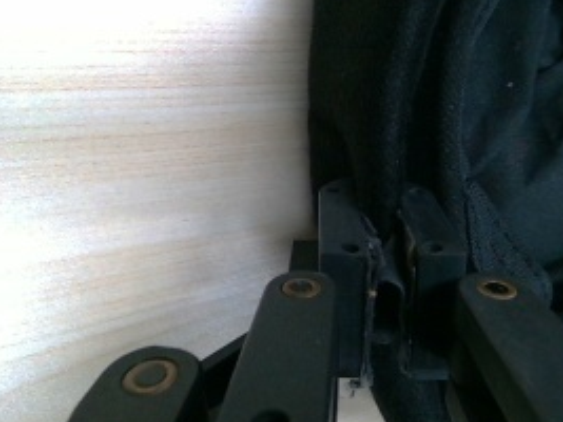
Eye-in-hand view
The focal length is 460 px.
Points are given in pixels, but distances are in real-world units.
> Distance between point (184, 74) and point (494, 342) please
Roughly 102 millimetres in a straight line.
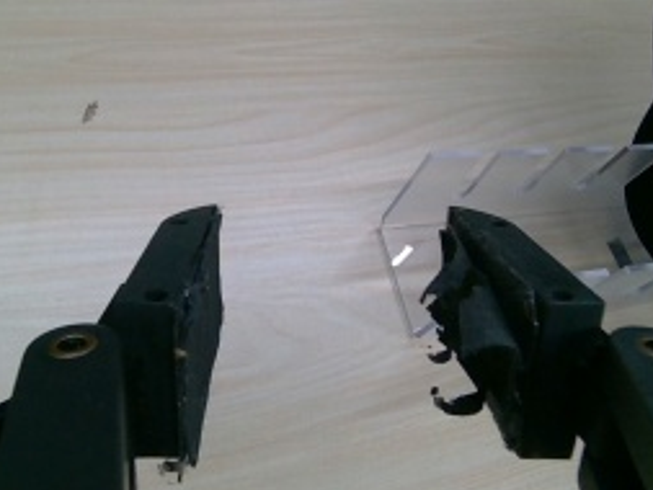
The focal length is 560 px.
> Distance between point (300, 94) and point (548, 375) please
Roughly 291 millimetres in a straight line.
